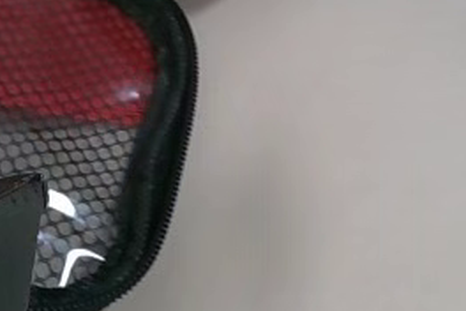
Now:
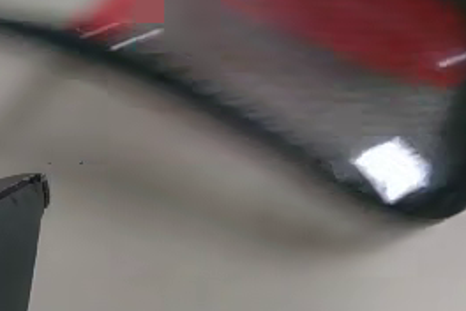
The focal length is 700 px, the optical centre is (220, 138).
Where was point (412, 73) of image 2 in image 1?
[88, 108]
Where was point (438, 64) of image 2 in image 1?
[121, 91]
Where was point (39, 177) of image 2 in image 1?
on the gripper
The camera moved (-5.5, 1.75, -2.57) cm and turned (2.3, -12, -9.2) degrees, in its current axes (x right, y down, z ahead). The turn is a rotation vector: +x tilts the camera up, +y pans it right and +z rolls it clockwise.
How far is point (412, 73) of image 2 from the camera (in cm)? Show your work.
Same point in image 1: (88, 108)
Lens distortion: small
Corrected for the turn = (88, 108) rotated by (-2.3, 12, 9.2) degrees = (240, 128)
Disparity in x = 240 - 412 = -172 px
Pixels from centre = 240 - 220 = 20 px
Depth = (focal length · move right - pixels from centre · move ahead) / disparity = (700 · (-5.5) - 20 · (-2.57)) / (-172) = (-3850 - (-51.4)) / (-172) = -3798.6 / (-172) = 22.1 cm
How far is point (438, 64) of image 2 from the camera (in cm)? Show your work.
Same point in image 1: (121, 91)
Lens distortion: small
Corrected for the turn = (121, 91) rotated by (-2.3, 12, 9.2) degrees = (274, 116)
Disparity in x = 274 - 438 = -164 px
Pixels from centre = 274 - 220 = 54 px
Depth = (focal length · move right - pixels from centre · move ahead) / disparity = (700 · (-5.5) - 54 · (-2.57)) / (-164) = (-3850 - (-138.78)) / (-164) = -3711.22 / (-164) = 22.6 cm
